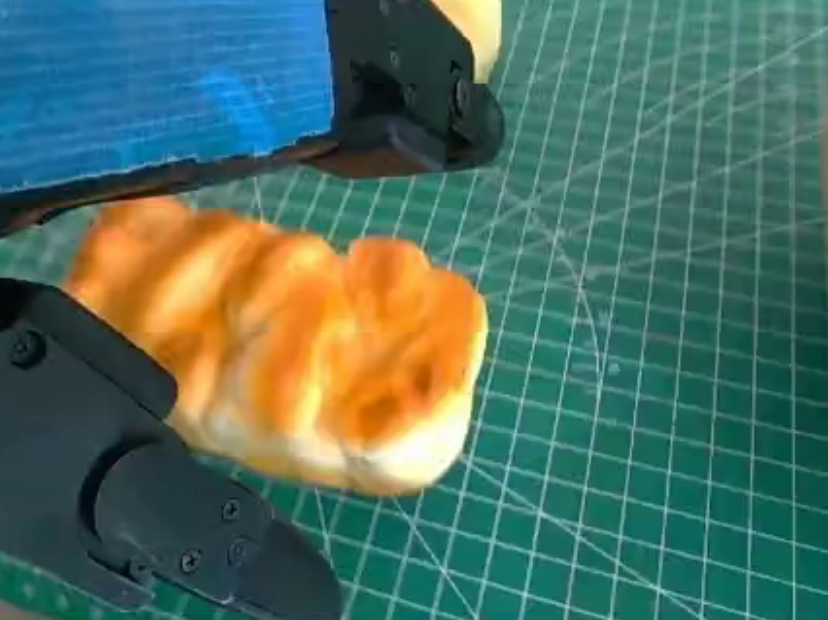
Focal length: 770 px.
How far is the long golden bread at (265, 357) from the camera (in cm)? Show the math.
True span ≈ 5.7 cm
Opposite edges: (246, 467), (289, 230)
Apparent span = sqrt((289 - 246)^2 + (467 - 230)^2) = 241 px
Distance from the camera = focal length * true span / apparent span = 770 * 5.7 / 241 = 18.2 cm
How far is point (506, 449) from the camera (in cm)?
19.7
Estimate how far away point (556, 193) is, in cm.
24.4
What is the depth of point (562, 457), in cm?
19.4
